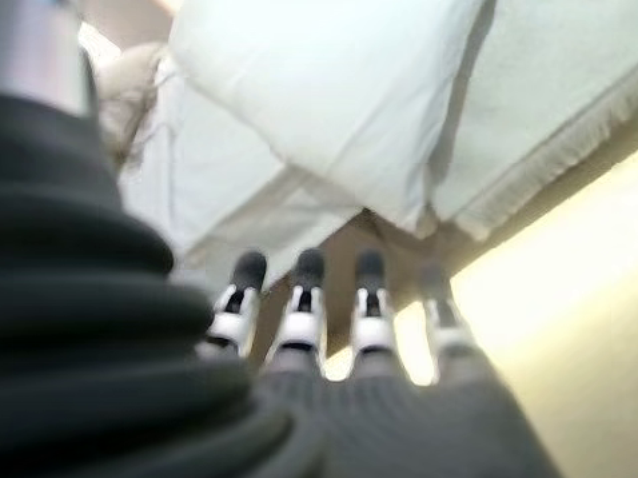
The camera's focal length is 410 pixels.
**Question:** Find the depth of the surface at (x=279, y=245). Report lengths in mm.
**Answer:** 758

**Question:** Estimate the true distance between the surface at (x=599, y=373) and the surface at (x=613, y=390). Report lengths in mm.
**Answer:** 26

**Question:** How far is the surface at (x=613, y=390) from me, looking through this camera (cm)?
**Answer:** 59.5

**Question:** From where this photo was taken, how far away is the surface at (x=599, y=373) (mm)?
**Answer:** 613

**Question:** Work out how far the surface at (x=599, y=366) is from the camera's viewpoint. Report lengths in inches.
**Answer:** 24.3

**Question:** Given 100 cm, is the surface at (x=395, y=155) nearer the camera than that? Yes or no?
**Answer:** Yes

